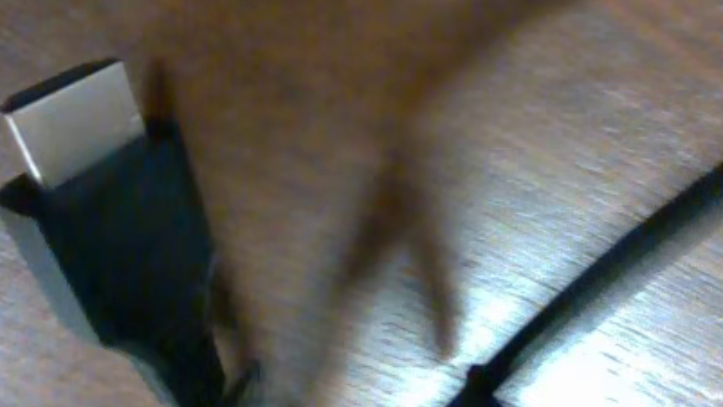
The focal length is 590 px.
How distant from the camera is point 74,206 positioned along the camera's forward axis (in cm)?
6.4

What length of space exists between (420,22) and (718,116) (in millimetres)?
45

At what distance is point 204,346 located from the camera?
8.9 cm

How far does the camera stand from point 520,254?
92mm

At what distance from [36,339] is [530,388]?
86mm

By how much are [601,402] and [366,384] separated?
4.5 centimetres

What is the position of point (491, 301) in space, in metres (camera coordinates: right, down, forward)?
(0.021, 0.016, 0.097)

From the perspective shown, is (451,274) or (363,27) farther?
(451,274)

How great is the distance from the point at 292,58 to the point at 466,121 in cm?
2.5

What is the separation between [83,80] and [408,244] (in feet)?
0.164

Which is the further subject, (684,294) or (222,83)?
(684,294)

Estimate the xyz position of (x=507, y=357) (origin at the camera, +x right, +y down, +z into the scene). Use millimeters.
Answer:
(26, 27, 103)

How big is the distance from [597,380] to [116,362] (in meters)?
0.085

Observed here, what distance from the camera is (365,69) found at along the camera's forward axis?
0.076m

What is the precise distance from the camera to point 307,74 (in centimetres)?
7.7

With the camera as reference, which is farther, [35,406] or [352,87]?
[35,406]

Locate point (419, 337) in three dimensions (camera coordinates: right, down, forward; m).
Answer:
(0.010, 0.023, 0.101)

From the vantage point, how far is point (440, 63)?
7.6 centimetres

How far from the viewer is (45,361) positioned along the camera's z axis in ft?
0.331

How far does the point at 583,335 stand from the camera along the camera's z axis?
101 millimetres

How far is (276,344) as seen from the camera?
0.329 feet
